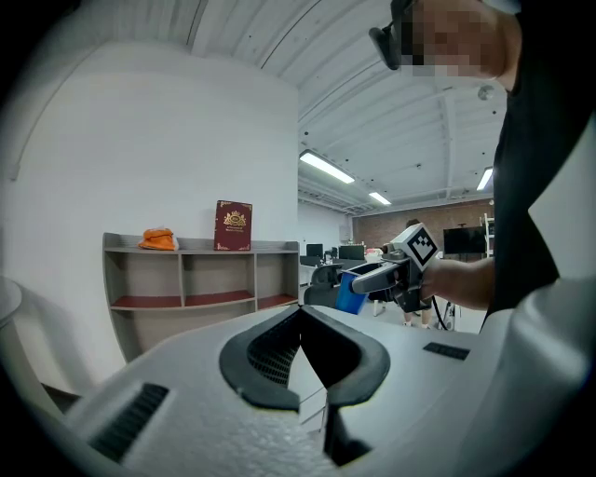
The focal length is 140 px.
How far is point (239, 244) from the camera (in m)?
0.607
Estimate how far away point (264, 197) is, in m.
0.809
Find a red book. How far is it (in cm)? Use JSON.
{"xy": [233, 216], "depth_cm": 60.0}
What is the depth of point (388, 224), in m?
4.443
